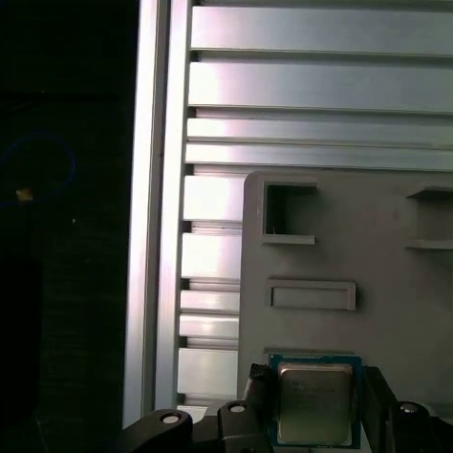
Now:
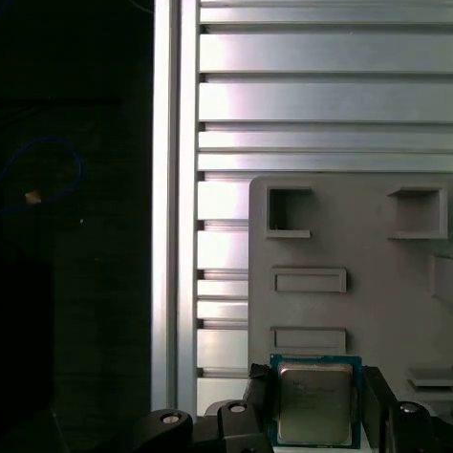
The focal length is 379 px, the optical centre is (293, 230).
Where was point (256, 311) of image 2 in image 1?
[248, 329]
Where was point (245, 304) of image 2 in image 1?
[235, 320]
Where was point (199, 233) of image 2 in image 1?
[184, 236]
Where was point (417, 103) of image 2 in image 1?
[441, 92]
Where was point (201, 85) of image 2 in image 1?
[192, 64]
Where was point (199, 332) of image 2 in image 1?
[181, 351]
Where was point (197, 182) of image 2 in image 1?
[184, 176]
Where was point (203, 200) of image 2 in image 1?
[190, 197]
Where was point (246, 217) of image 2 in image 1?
[239, 218]
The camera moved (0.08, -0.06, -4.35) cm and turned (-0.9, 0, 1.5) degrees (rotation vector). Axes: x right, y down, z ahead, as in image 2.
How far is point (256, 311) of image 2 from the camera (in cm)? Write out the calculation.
Same point in image 1: (248, 329)
Lens distortion: small
Corrected for the turn = (248, 329) rotated by (0.9, 0, -1.5) degrees = (251, 324)
Shift in y = 324 − 311 = 13 px
Pixels from centre = 324 − 230 = 94 px
Depth = (focal length × move down − pixels from centre × move ahead) ÷ shift = (379 × (-0.06) − 94 × (-4.35)) ÷ 13 = (-22.74 − (-408.9)) ÷ 13 = 386.16 ÷ 13 = 29.7 cm
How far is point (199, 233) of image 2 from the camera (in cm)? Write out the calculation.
Same point in image 1: (184, 236)
Lens distortion: small
Corrected for the turn = (184, 236) rotated by (0.9, 0, -1.5) degrees = (184, 233)
Shift in x = 184 − 199 = -15 px
Pixels from centre = 184 − 293 = -109 px
Depth = (focal length × move right − pixels from centre × move ahead) ÷ shift = (379 × 0.08 − (-109) × (-4.35)) ÷ (-15) = (30.32 − 474.15) ÷ (-15) = -443.83 ÷ (-15) = 29.6 cm
